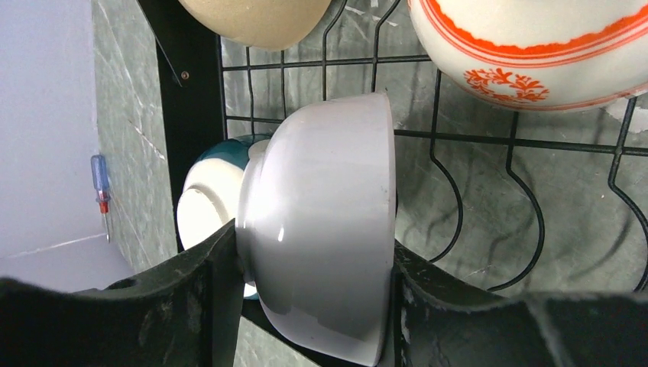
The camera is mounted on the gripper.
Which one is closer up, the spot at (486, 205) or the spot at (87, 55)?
the spot at (486, 205)
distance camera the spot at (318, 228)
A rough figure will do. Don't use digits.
ten centimetres
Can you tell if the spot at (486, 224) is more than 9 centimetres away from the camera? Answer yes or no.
yes
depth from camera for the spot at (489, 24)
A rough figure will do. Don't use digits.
ten centimetres
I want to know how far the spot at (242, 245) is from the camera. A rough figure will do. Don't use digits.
eleven centimetres
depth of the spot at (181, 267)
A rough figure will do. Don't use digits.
nine centimetres
